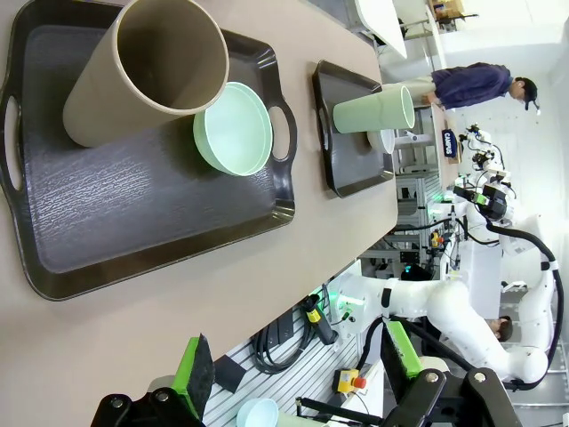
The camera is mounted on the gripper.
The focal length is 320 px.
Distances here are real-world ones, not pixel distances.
Query: Please determine how far apart pixel column 356, row 29 and pixel column 350, row 398 are.
Result: 1.418 meters
Query: Guess how far pixel column 462, row 266 is from the lens.
Result: 2.178 meters
Query: the depth at pixel column 356, row 29?
Result: 1.173 meters
